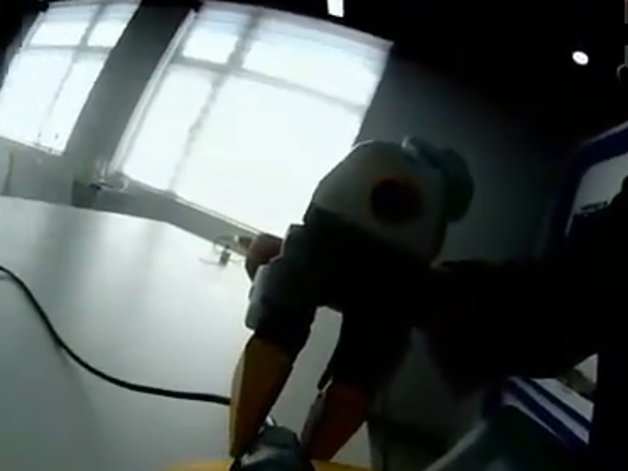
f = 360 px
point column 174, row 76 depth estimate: 281 cm.
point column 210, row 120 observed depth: 272 cm.
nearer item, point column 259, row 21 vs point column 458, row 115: Point column 458, row 115.
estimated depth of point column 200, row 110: 274 cm.
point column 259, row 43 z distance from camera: 272 cm.
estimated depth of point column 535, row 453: 24 cm.
